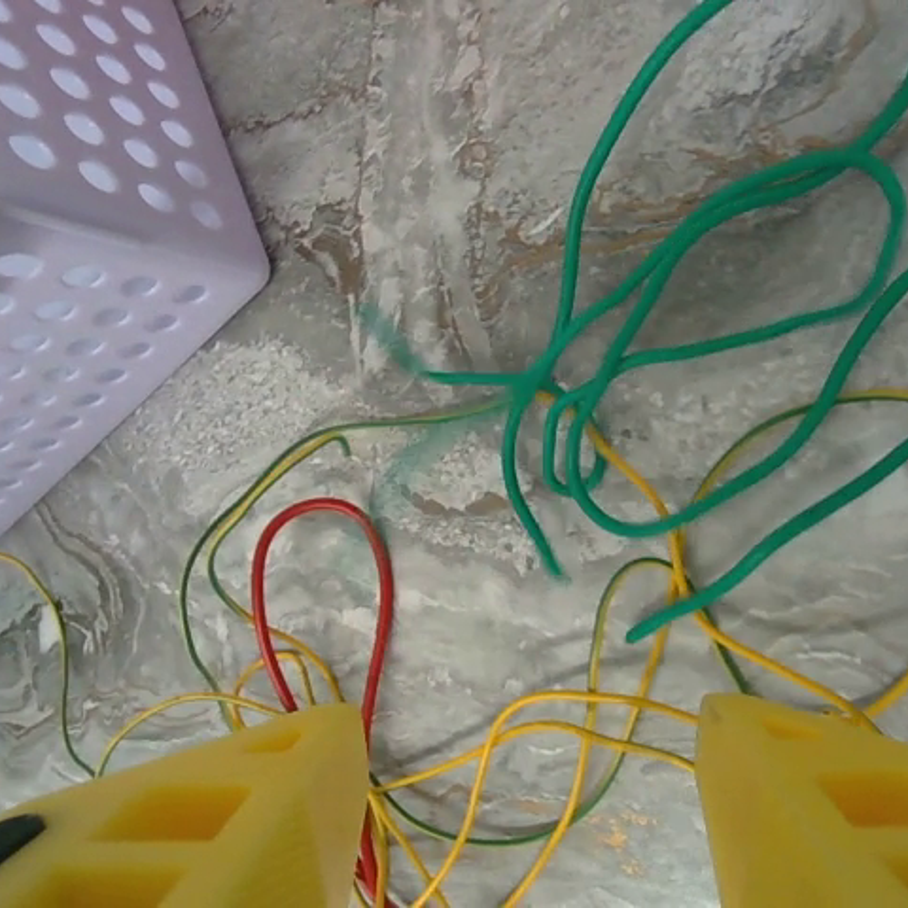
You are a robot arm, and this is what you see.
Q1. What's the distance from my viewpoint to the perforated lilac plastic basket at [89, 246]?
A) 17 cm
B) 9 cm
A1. A) 17 cm

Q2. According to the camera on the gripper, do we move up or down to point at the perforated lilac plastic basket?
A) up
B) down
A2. A) up

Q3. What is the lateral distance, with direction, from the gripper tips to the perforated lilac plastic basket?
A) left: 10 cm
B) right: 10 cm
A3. A) left: 10 cm

